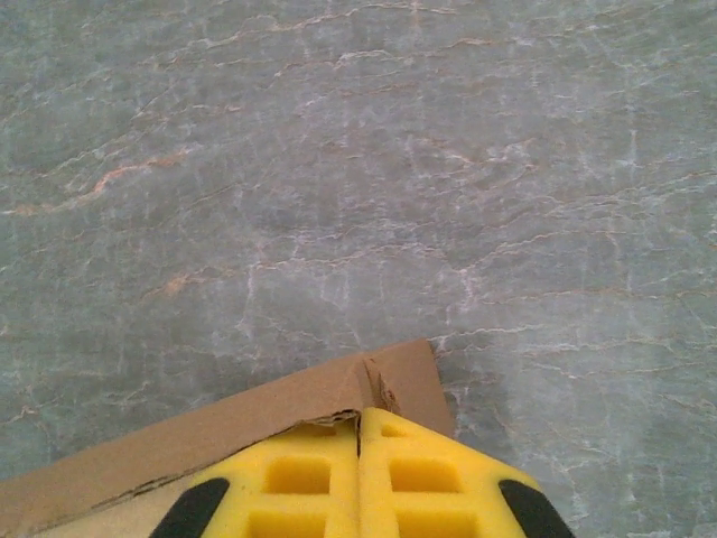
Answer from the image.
which is nearer, the spot at pixel <368, 149> or the spot at pixel <77, 136>
a: the spot at pixel <368, 149> b: the spot at pixel <77, 136>
a
Depth of the spot at pixel <417, 65> from the viewer?
a: 64.7cm b: 30.8cm
b
Say the depth of the spot at pixel <410, 435>.
a: 7.8cm b: 4.8cm c: 12.8cm d: 2.9cm
a
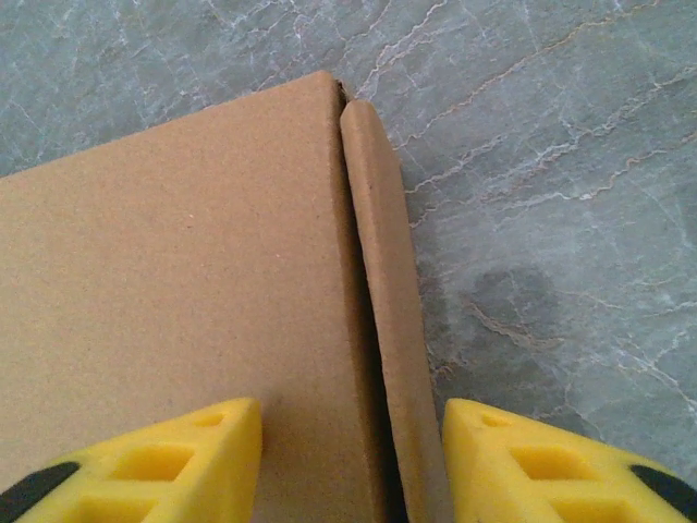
which is nearer, the spot at pixel <286, 410> or the spot at pixel <445, 26>
a: the spot at pixel <286, 410> b: the spot at pixel <445, 26>
a
Depth of the spot at pixel <8, 192> from the viewer?
a: 7.1cm b: 12.7cm
b
Say the depth of the spot at pixel <606, 471>.
a: 6.2cm b: 14.5cm c: 4.1cm d: 9.5cm
a
